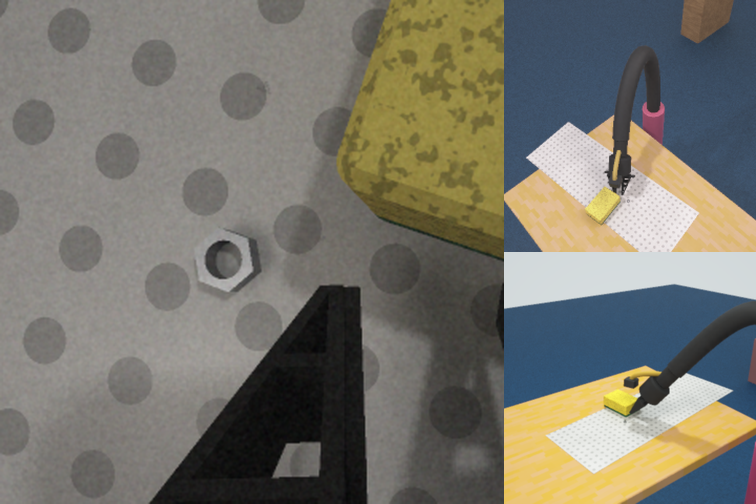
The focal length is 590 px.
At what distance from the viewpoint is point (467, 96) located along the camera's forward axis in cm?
5.8

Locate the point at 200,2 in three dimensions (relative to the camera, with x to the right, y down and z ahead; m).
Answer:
(-0.009, -0.045, 0.110)

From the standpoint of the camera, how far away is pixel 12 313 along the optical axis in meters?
0.12

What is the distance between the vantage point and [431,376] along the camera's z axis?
9.4 centimetres

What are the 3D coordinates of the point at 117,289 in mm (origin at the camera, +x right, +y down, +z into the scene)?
(-24, 7, 113)

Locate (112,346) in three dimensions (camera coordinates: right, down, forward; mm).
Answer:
(-25, 17, 112)

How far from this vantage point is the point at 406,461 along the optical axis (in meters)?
0.10

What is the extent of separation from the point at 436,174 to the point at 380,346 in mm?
45

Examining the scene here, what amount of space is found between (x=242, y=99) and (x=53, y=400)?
0.214 feet

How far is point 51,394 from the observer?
11.6 cm

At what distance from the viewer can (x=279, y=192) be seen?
0.10m

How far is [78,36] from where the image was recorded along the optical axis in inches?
4.62

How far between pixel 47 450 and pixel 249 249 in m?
0.05

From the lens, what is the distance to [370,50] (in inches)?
3.93

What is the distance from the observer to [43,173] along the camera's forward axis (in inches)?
4.65
